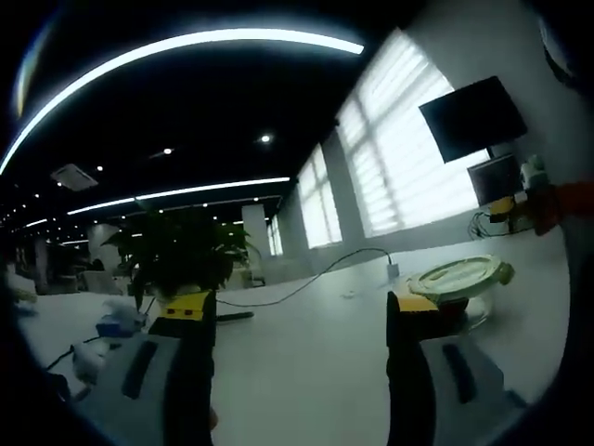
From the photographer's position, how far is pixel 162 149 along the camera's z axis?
2.57 metres

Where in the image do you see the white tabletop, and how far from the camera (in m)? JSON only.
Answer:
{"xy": [307, 354], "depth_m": 0.246}

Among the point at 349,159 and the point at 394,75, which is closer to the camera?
the point at 394,75

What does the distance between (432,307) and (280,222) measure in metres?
6.62

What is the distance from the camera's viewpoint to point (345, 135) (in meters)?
2.56

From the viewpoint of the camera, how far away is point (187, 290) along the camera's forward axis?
1.121 ft

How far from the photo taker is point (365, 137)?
216.2 centimetres

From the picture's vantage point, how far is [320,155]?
3.44 metres

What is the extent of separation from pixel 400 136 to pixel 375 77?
0.82 meters

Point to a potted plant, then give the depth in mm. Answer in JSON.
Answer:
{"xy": [181, 251], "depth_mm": 337}

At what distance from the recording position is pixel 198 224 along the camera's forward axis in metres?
0.39

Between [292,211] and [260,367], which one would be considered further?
[292,211]

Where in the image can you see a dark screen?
[468,115]

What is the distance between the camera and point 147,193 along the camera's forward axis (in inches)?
131.14

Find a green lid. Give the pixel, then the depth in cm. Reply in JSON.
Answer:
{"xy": [460, 277], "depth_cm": 20.9}

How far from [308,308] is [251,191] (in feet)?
16.15

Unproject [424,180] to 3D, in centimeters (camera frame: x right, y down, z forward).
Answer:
(105.7, -28.2, 145.5)

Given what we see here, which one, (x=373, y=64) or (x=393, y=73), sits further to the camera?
(x=373, y=64)

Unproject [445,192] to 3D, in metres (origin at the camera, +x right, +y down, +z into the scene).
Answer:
(1.131, -0.161, 1.247)

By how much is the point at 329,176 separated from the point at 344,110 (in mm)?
1103

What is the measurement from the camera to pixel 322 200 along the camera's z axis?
3563mm
